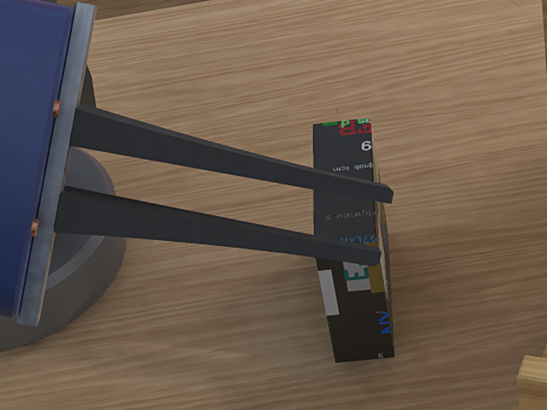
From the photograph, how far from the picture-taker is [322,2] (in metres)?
1.058

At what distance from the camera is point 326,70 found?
39.69 inches

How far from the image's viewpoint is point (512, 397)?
804 mm

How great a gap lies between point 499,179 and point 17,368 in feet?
0.862

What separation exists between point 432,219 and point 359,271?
11.5 centimetres

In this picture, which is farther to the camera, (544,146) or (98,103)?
(98,103)

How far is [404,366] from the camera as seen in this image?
82.9 cm

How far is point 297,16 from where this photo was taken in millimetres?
1052

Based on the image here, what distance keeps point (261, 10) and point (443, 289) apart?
27.0 centimetres

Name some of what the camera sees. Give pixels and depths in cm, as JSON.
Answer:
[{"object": "box", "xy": [358, 222], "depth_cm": 79.4}]

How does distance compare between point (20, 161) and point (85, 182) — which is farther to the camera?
point (85, 182)

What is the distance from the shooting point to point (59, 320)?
0.874 m

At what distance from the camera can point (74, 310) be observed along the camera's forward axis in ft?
2.880

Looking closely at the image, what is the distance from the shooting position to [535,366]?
668 millimetres

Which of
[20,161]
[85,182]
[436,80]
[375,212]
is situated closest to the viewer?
[20,161]

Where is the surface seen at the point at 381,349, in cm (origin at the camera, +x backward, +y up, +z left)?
(-82.9, -6.7, -5.0)

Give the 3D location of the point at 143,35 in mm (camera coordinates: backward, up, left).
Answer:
(-1062, 101, 78)

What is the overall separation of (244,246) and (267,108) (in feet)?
1.576
